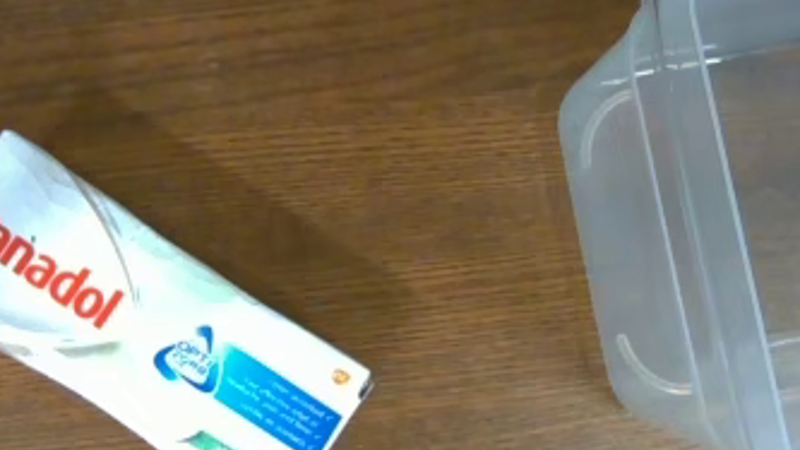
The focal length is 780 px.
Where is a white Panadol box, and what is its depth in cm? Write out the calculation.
Pixel: (37, 263)
Edges: (89, 397), (185, 253)
Apparent size = √((185 - 89)² + (397 - 253)²) = 173 px
Actual size ≈ 4.5 cm
Distance = focal length · actual size / apparent size = 780 · 4.5 / 173 = 20.3 cm
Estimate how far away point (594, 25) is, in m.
0.259
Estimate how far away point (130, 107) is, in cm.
24.0
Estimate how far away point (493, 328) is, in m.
0.246
